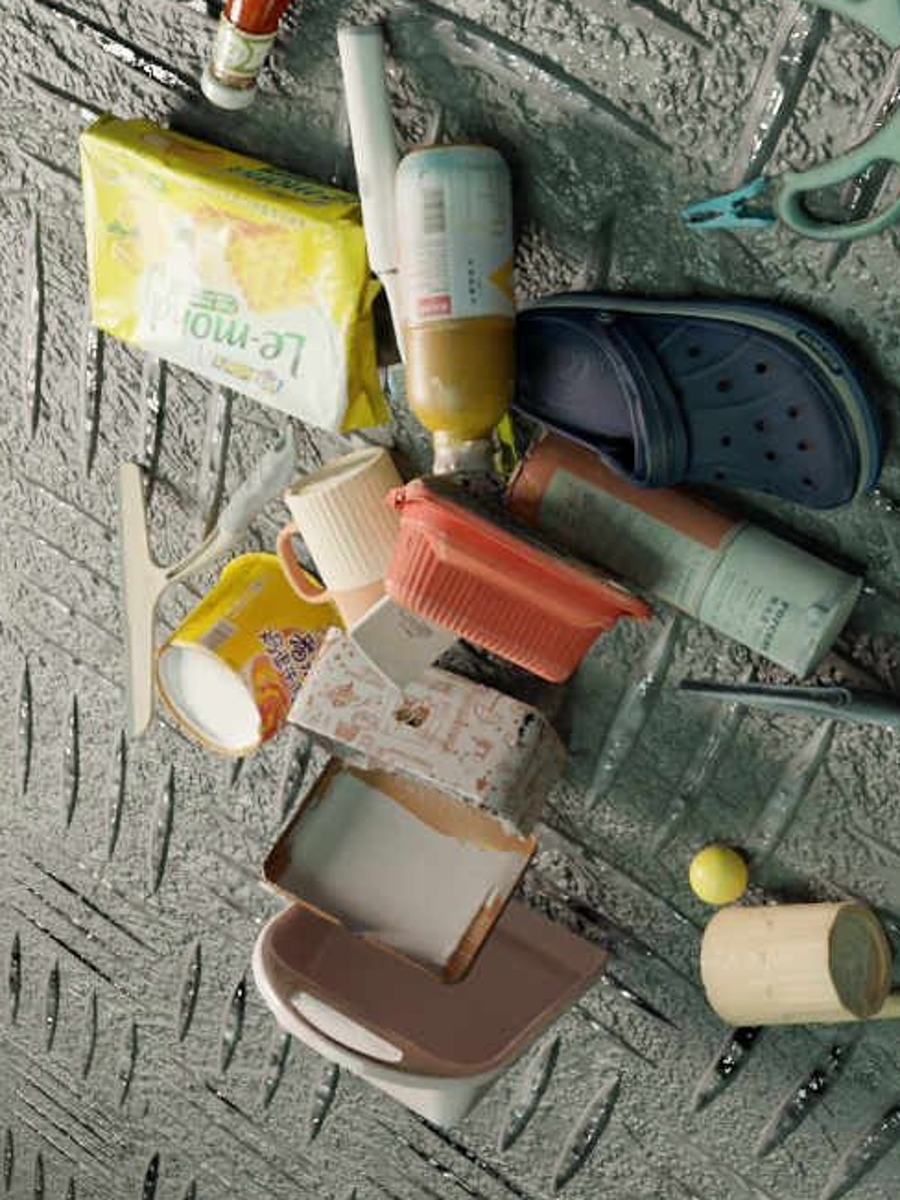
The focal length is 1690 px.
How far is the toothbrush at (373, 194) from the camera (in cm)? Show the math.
Edges: (354, 25), (395, 328)
Physical span across the view ≈ 18.3 cm
Span in the image = √((395 − 354)² + (328 − 25)²) = 306 px
Depth = focal length × physical span / span in the image = 1690 × 18.3 / 306 = 101.1 cm
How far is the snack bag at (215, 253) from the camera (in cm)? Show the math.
Edges: (82, 133), (388, 417)
Physical span across the view ≈ 27.7 cm
Span in the image = √((388 − 82)² + (417 − 133)²) = 417 px
Depth = focal length × physical span / span in the image = 1690 × 27.7 / 417 = 112.3 cm
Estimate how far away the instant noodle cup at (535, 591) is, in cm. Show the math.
Edges: (403, 485), (648, 619)
Physical span across the view ≈ 17.3 cm
Span in the image = √((648 − 403)² + (619 − 485)²) = 279 px
Depth = focal length × physical span / span in the image = 1690 × 17.3 / 279 = 104.8 cm
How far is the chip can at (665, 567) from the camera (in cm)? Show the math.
Edges: (514, 472), (840, 634)
Physical span across the view ≈ 22.3 cm
Span in the image = √((840 − 514)² + (634 − 472)²) = 364 px
Depth = focal length × physical span / span in the image = 1690 × 22.3 / 364 = 103.5 cm
